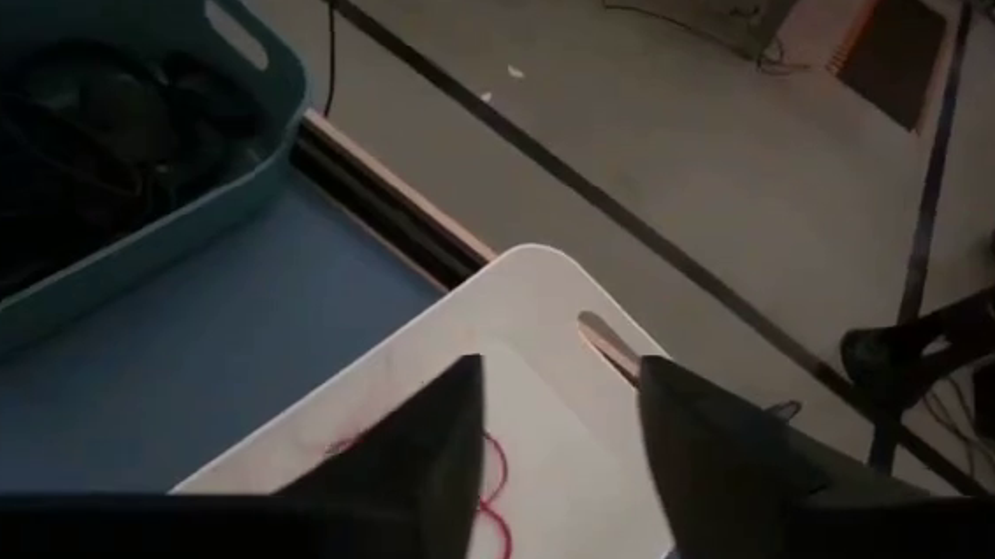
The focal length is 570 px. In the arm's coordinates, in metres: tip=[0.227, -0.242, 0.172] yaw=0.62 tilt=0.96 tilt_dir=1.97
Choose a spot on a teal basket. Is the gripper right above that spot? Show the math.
Teal basket: pixel (150, 6)
Where the gripper would land: (415, 530)
Offset right in the image ≈ -0.169 m
Offset up in the image ≈ 0.231 m
Image right, in the arm's axes = (cos(yaw), sin(yaw)) = (cos(0.62), sin(0.62)) = (0.814, 0.581)
Image up, in the arm's axes = (-sin(yaw), cos(yaw)) = (-0.581, 0.814)
Move = offset right * image right + offset up * image up = -0.169 * (0.814, 0.581) + 0.231 * (-0.581, 0.814) = (-0.272, 0.090) m
New position = tip + move = (0.227, -0.242) + (-0.272, 0.090) = (-0.045, -0.152) m
Length of the move = sqrt((-0.272)^2 + 0.090^2) = 0.287 m
Lined up (within 0.02 m)? 0.287 >= 0.02, so no
